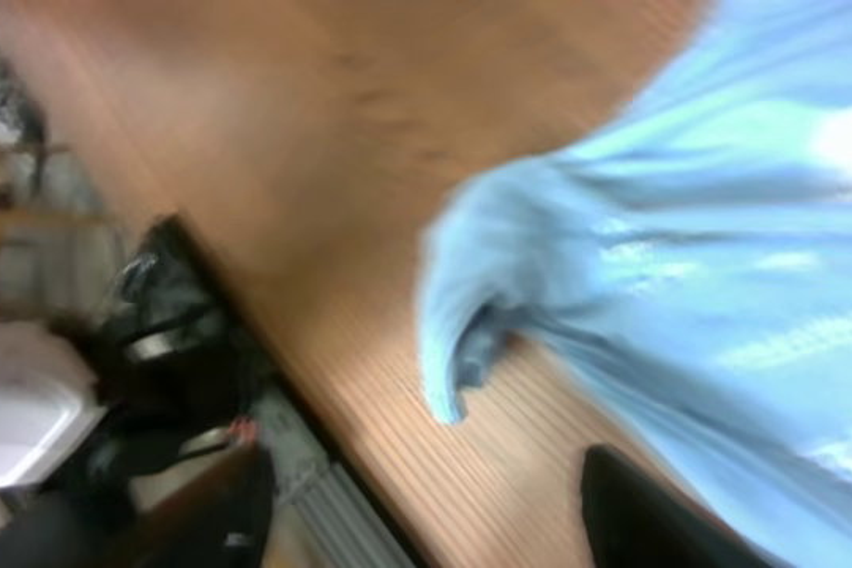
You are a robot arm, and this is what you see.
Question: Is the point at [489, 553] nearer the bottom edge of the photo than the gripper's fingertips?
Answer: yes

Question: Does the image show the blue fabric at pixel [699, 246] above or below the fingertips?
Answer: above

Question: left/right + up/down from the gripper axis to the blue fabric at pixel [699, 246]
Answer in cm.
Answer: 13.8 centimeters right / 2.0 centimeters down

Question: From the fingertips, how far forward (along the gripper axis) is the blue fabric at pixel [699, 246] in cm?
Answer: 17.2 centimeters

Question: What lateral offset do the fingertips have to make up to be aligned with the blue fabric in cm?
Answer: 13.8 centimeters right

